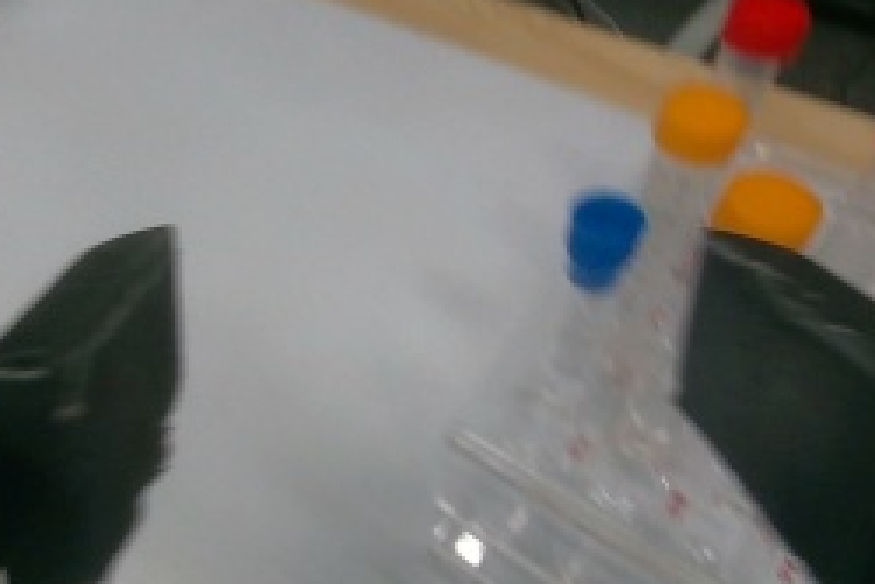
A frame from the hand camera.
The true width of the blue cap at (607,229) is 12 millimeters.
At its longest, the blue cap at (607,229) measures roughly 23 millimeters.
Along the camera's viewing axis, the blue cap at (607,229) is 165 millimeters out.
